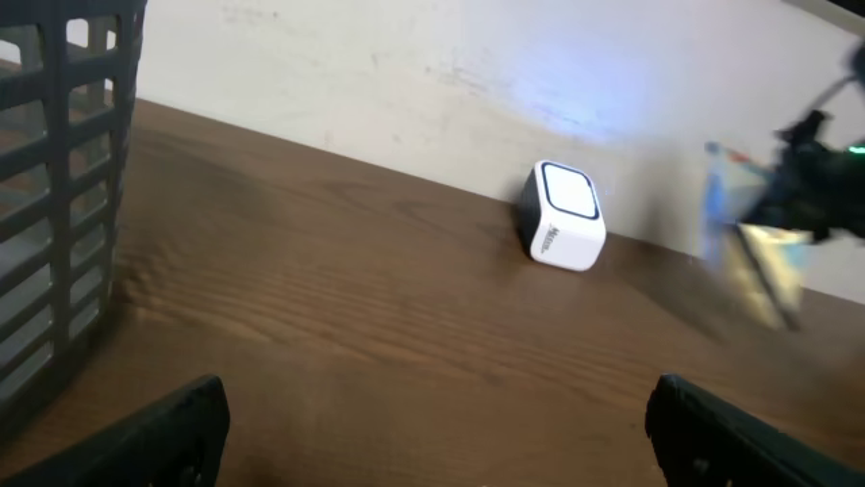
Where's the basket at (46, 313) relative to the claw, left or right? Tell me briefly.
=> From what I can see, left.
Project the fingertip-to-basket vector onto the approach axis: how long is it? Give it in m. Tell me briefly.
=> Still 0.086 metres.
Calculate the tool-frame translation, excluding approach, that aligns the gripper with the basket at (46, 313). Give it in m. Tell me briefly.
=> The gripper should go 0.169 metres left and 0.038 metres down.
